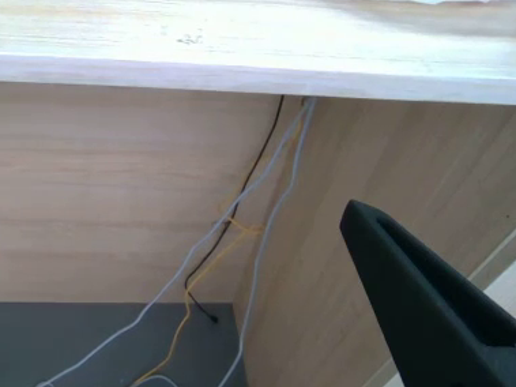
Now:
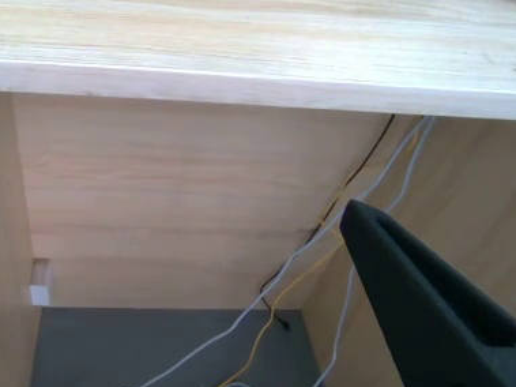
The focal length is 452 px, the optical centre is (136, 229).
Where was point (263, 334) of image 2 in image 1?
[183, 327]
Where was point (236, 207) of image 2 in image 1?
[143, 199]
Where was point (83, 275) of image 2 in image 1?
[6, 268]
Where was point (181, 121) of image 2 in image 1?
[68, 113]
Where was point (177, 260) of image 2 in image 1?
[96, 253]
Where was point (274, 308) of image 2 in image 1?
[204, 302]
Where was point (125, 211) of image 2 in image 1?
[33, 204]
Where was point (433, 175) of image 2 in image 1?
[317, 163]
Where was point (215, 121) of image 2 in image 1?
[102, 113]
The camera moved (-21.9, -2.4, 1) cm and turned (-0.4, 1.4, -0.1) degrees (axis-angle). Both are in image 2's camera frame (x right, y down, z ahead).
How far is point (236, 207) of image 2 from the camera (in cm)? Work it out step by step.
In image 1: (143, 199)
Lens distortion: small
Corrected for the turn = (143, 199) rotated by (0.4, -1.4, 0.1) degrees = (132, 196)
Shift in x = 132 - 236 = -104 px
Pixels from centre = 132 - 136 = -4 px
Depth = (focal length · move right - pixels from centre · move ahead) / shift = (452 · (-21.9) - (-4) · 1) / (-104) = (-9898.8 - (-4)) / (-104) = -9894.8 / (-104) = 95.1 cm
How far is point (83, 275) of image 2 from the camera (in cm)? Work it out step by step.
In image 1: (6, 268)
Lens distortion: small
Corrected for the turn = (6, 268) rotated by (0.4, -1.4, 0.1) degrees = (-6, 265)
Shift in x = -6 - 83 = -89 px
Pixels from centre = -6 - 136 = -142 px
Depth = (focal length · move right - pixels from centre · move ahead) / shift = (452 · (-21.9) - (-142) · 1) / (-89) = (-9898.8 - (-142)) / (-89) = -9756.8 / (-89) = 109.6 cm
